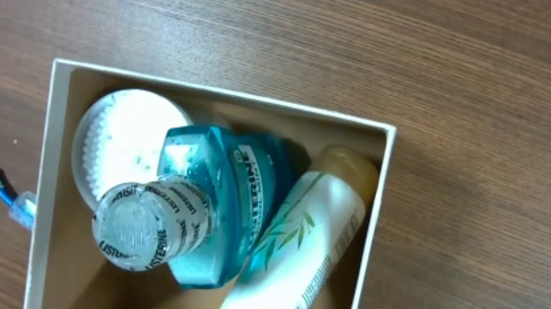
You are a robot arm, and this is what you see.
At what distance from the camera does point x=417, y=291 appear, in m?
Estimated at 0.293 m.
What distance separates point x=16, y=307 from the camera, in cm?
Approximately 38.5 cm.
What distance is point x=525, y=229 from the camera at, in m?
About 0.272 m from the camera.
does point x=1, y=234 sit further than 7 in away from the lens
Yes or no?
yes
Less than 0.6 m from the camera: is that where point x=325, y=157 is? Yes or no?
yes
